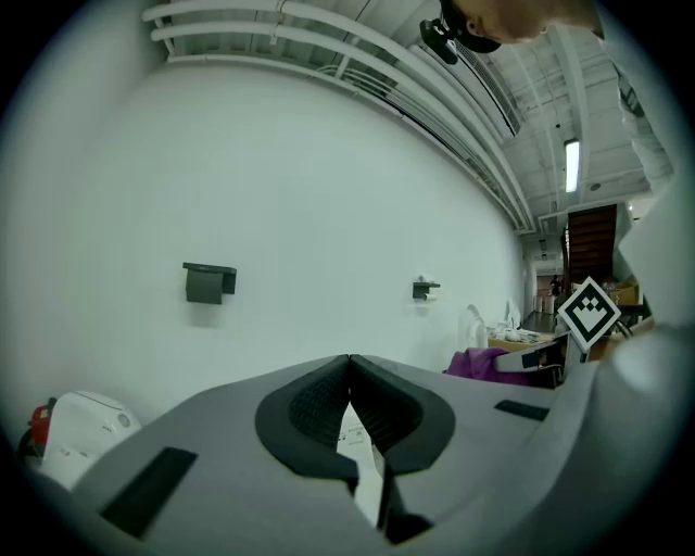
Q: From where this photo was taken, how far away is the white wall near (325, 196) in inches?
A: 31.6
Q: Need depth of the purple cloth near (478, 362) from the camera. (in inches)
A: 7.9
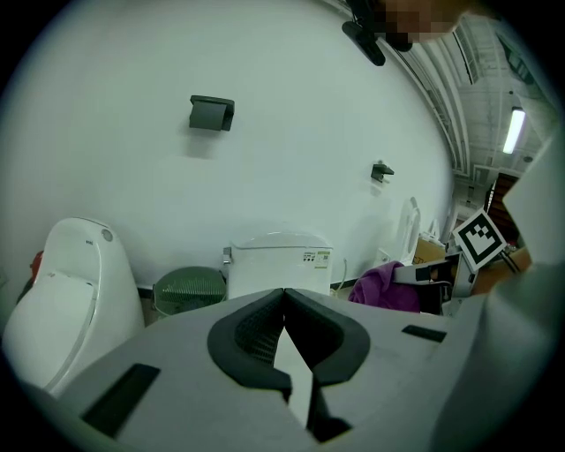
Q: From where this photo was taken, how far away is the cloth near (387, 287) in inches?
A: 7.2
Q: Need depth of the spot at (170, 205) from the camera. (in inches)
A: 21.0
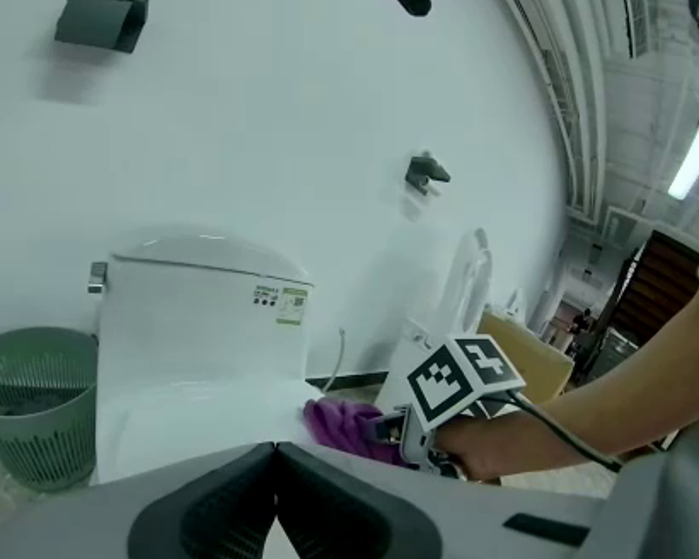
Q: From where this photo was taken, how far away is the cloth near (345, 426) in inches?
A: 12.6
Q: Need depth of the spot at (372, 133) from the camera. (in inches)
A: 35.6
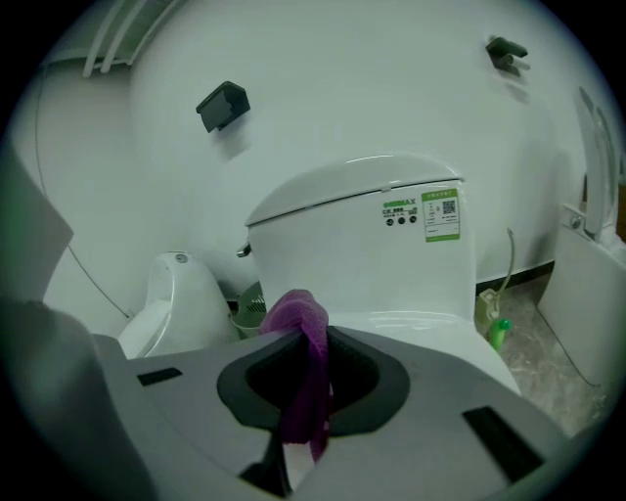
Q: From where this photo was taken, how far away is the spot at (435, 313) in inches?
A: 7.9
Q: Need depth of the spot at (317, 241) from the camera. (in inches)
A: 9.2
